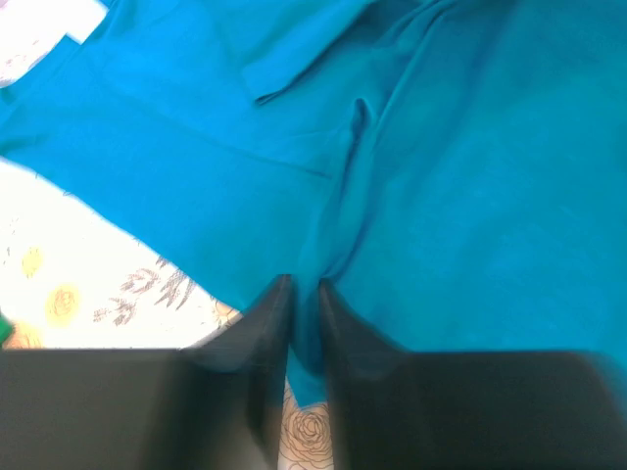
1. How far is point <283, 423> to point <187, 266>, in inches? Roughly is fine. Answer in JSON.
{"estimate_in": 4}
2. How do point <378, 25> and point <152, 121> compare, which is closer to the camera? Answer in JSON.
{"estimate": "point <378, 25>"}
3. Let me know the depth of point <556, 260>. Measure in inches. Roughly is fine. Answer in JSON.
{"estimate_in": 6}
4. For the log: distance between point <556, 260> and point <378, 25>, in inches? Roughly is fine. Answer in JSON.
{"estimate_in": 5}
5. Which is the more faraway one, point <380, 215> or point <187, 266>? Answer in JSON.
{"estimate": "point <187, 266>"}
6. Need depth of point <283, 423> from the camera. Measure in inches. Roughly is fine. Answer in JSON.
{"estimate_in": 7}
